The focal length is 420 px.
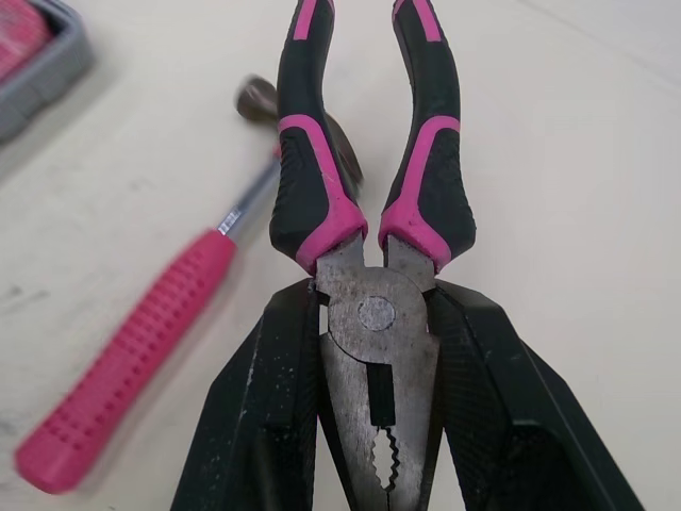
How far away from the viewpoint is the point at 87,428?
0.445 feet

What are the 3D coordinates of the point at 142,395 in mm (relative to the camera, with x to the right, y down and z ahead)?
(-71, 49, 148)

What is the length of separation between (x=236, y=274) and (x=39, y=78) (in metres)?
0.12

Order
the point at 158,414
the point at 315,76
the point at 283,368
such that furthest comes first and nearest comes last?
the point at 158,414
the point at 315,76
the point at 283,368

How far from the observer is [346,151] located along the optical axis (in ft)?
0.60

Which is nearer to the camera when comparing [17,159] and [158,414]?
[158,414]

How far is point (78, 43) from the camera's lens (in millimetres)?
186

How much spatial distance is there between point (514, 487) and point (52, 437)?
0.457 feet

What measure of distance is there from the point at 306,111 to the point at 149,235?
0.10 meters

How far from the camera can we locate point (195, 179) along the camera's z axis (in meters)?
0.18

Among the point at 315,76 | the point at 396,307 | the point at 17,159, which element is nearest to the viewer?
the point at 396,307

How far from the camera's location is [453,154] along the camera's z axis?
3.99 inches

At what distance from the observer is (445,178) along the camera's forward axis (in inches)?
3.87

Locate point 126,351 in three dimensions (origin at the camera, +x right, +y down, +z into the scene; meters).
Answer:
(-0.075, 0.033, 0.143)

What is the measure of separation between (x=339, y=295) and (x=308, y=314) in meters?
0.01

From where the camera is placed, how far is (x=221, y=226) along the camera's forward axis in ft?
0.56

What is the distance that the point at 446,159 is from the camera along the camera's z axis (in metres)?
0.10

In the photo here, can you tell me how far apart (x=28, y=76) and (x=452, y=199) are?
0.19 m

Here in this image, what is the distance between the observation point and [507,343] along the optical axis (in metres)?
0.07

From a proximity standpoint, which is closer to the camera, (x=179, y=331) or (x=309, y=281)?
(x=309, y=281)

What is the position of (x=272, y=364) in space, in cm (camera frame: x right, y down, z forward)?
(-1.1, 1.7, 6.4)

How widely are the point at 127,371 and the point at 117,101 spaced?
0.418 feet

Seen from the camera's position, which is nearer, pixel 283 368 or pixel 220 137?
pixel 283 368
